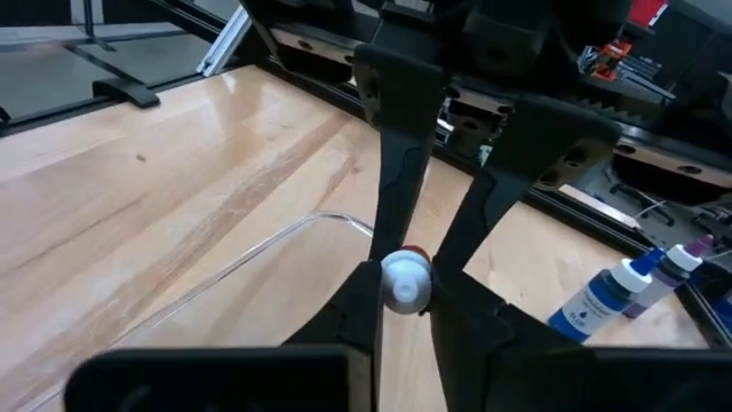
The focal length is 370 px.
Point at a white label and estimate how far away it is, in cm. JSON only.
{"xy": [586, 310], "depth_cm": 31.1}
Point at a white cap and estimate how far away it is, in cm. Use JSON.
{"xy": [682, 258], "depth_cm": 36.8}
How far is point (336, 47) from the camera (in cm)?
13.2
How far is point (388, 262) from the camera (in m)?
0.095
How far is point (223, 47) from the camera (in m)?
0.484
